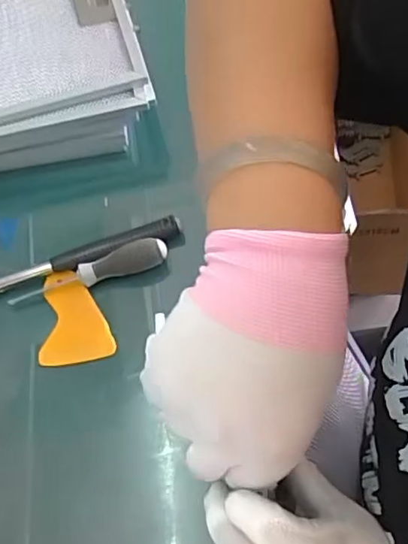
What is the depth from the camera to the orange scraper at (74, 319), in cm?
55.9
